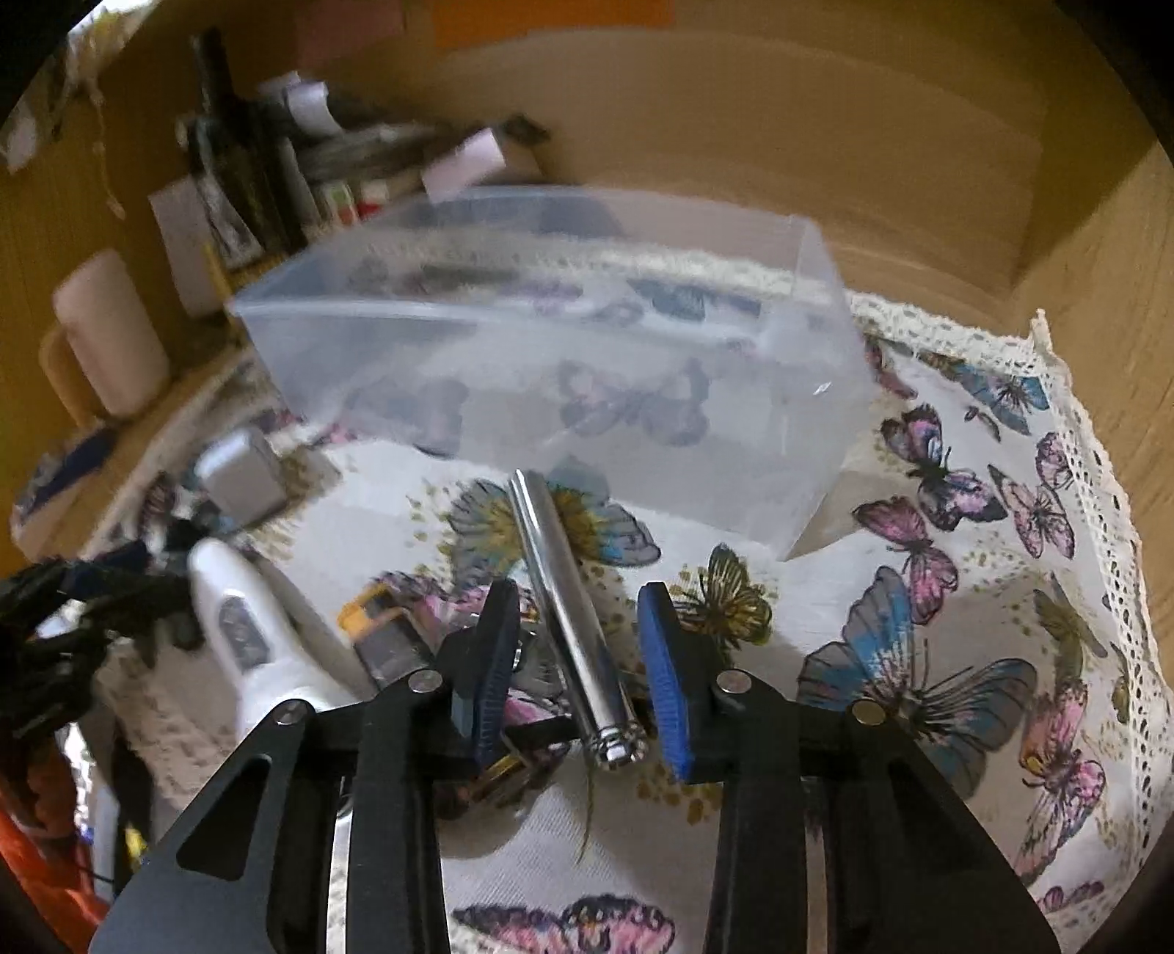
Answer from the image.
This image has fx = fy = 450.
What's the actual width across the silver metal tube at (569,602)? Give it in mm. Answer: 15 mm
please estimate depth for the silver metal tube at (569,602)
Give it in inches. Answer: 5.0 in
